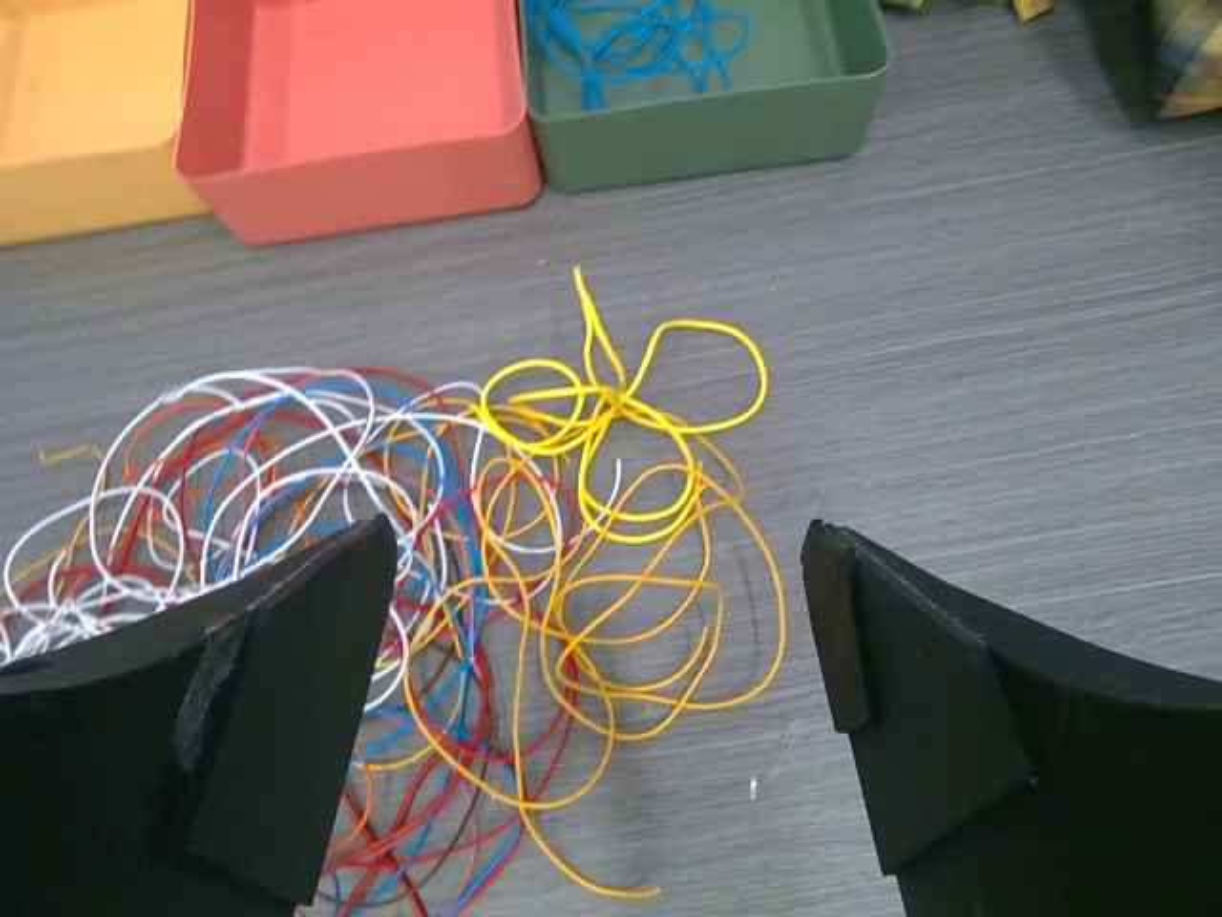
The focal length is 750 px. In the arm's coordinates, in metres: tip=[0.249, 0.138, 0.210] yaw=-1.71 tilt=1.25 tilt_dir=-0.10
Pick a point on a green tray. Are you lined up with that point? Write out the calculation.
Green tray: pixel (812, 62)
Where the gripper would land if it went straight down: (660, 657)
Error right in the picture ~ 0.096 m
Error up in the picture ~ 0.340 m
Picture right, in the arm's axes = (cos(yaw), sin(yaw)) = (cos(-1.71), sin(-1.71)) = (-0.139, -0.990)
Picture up, in the arm's axes = (-sin(yaw), cos(yaw)) = (0.990, -0.139)
Move = error right * picture right + error up * picture up = 0.096 * (-0.139, -0.990) + 0.340 * (0.990, -0.139) = (0.323, -0.142) m
Goal = tip + move = (0.249, 0.138) + (0.323, -0.142) = (0.572, -0.004) m
Distance to move = sqrt(0.323**2 + (-0.142)**2) = 0.353 m
Lined up (within 0.02 m)? 0.353 >= 0.02, so no
